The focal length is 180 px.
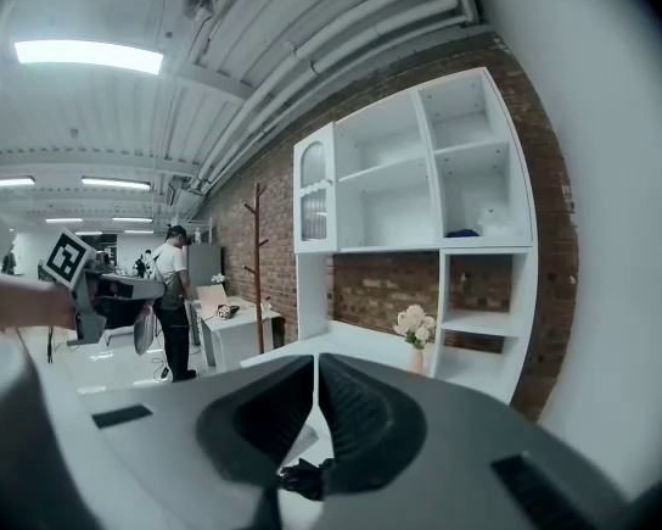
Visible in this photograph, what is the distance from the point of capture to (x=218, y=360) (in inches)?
54.27

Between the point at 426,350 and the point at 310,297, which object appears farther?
the point at 310,297

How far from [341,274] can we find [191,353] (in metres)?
2.365

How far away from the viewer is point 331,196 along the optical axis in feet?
2.633

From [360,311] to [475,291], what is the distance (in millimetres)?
627

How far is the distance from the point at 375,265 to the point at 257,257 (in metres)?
0.724

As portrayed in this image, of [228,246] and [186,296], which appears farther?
[228,246]

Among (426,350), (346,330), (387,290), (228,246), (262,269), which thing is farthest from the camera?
(228,246)

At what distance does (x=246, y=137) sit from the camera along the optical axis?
157.9 cm

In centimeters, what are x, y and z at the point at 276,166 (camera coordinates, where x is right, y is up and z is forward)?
(-52.1, 97.7, 164.4)

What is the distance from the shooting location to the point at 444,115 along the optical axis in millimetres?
643

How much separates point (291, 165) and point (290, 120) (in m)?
0.502

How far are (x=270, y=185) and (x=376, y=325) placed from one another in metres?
1.590

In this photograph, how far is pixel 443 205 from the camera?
0.610m

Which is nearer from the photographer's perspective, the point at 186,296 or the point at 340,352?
the point at 340,352

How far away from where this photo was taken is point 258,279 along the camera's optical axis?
3.657ft

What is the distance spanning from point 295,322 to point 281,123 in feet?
6.221

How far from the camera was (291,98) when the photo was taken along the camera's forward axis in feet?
3.881

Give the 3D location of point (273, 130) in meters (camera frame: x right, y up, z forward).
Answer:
(-0.577, 1.399, 1.615)

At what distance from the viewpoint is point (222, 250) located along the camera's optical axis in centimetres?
267.8

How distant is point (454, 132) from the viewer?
0.661m

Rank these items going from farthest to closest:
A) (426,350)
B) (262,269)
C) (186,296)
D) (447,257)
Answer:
(262,269), (186,296), (426,350), (447,257)

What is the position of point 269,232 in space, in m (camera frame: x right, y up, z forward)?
(-0.601, 0.325, 1.735)
